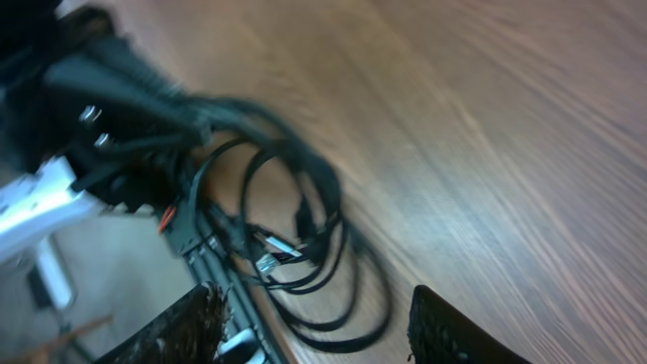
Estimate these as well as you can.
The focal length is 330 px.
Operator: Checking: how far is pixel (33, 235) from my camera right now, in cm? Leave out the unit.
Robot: 34.3
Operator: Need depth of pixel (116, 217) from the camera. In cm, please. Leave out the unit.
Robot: 153.9
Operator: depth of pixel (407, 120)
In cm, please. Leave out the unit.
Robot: 43.5
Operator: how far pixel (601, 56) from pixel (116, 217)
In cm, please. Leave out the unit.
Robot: 176.5
